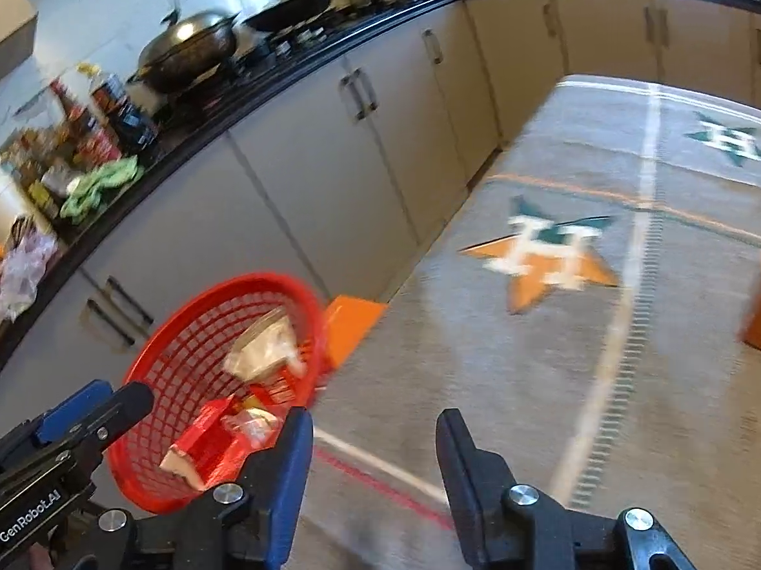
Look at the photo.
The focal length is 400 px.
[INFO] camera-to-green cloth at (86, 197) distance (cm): 60
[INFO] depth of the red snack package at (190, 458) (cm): 28
